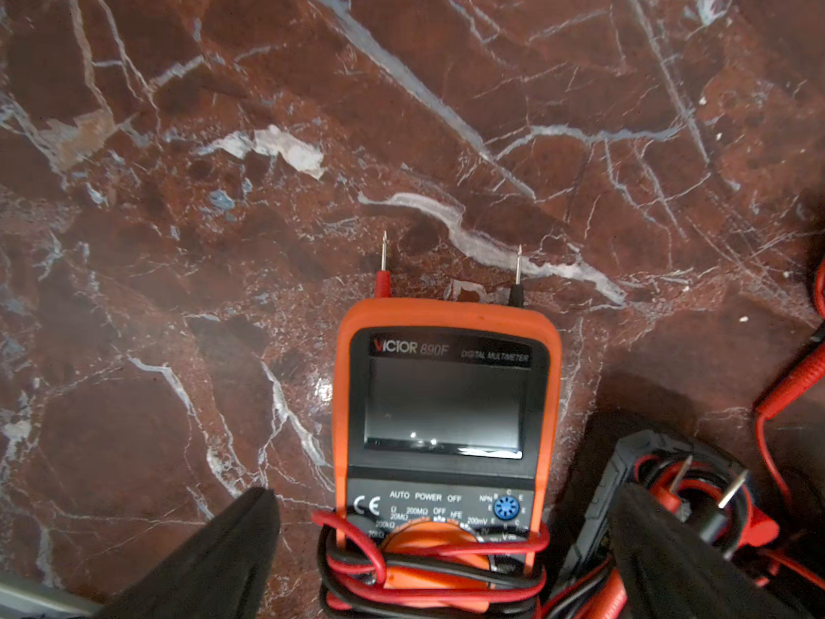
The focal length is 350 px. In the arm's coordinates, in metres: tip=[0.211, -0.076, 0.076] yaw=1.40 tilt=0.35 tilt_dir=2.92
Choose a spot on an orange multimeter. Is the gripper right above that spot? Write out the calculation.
Orange multimeter: pixel (446, 372)
Where the gripper would land: (441, 446)
Gap right in the picture ~ 0.003 m
Gap up in the picture ~ 0.026 m
Picture right, in the arm's axes = (cos(yaw), sin(yaw)) = (cos(1.40), sin(1.40)) = (0.170, 0.985)
Picture up, in the arm's axes = (-sin(yaw), cos(yaw)) = (-0.985, 0.170)
Move = gap right * picture right + gap up * picture up = 0.003 * (0.170, 0.985) + 0.026 * (-0.985, 0.170) = (-0.025, 0.007) m
New position = tip + move = (0.211, -0.076) + (-0.025, 0.007) = (0.186, -0.069) m
Distance to move = sqrt((-0.025)**2 + 0.007**2) = 0.026 m
Lined up (within 0.02 m)? 0.026 >= 0.02, so no
